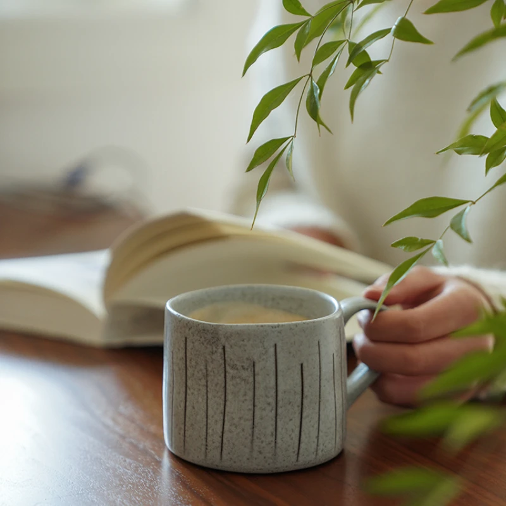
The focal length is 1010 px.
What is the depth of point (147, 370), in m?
0.628
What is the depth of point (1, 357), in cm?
66.0
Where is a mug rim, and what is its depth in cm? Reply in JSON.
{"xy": [255, 285], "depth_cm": 52.9}
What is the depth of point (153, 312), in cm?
68.8
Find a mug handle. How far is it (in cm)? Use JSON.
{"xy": [361, 370], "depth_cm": 53.3}
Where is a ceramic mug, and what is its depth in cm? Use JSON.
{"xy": [260, 381], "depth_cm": 46.3}
